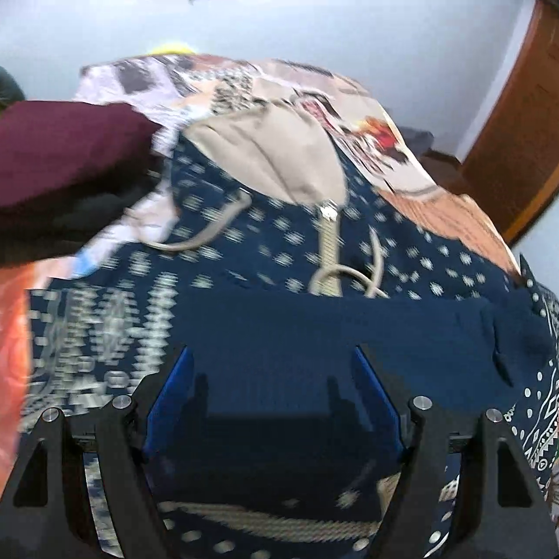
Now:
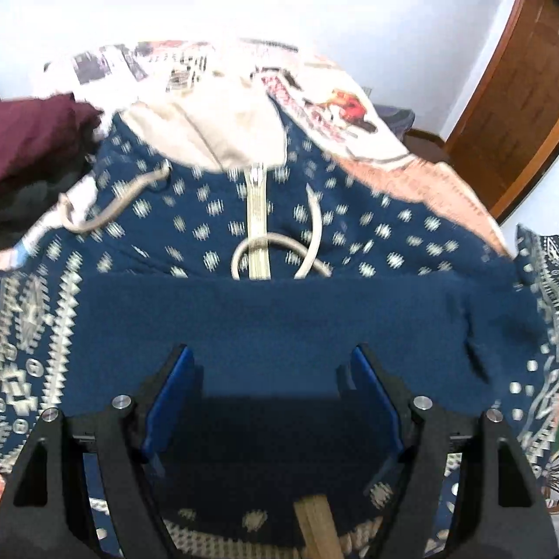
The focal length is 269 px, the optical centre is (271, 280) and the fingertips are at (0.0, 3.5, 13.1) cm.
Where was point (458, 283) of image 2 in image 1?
[485, 306]
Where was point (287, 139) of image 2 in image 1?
[345, 175]
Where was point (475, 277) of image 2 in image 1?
[499, 302]
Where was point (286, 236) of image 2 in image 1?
[353, 268]
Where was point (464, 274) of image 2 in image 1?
[490, 300]
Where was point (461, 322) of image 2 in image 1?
[488, 337]
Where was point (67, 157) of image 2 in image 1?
[133, 171]
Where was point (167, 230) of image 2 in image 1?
[257, 256]
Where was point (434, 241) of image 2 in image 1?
[468, 274]
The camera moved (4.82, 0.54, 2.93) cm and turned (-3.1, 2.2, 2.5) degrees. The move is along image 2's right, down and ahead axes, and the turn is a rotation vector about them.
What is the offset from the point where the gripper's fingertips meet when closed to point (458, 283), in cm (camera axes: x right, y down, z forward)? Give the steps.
In image 1: (485, 306)
Lens distortion: too large to triangulate
Estimated depth: about 15.0 cm
Right of the camera: about 12.6 cm
Down from the camera: about 0.2 cm
Offset = (right, down, depth) - fingertips = (12.6, 0.2, 15.0) - (0.0, 3.5, 13.1) = (12.6, -3.3, 1.9) cm
Would closing now pinch that exact spot? no
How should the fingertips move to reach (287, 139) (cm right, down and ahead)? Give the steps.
In image 1: (345, 175)
Lens distortion: too large to triangulate
Estimated depth: about 23.4 cm
Right of the camera: about 1.5 cm
Down from the camera: about -13.6 cm
Offset = (right, down, depth) - fingertips = (1.5, -13.6, 23.4) - (0.0, 3.5, 13.1) = (1.5, -17.1, 10.3) cm
Would closing now pinch that exact spot? no
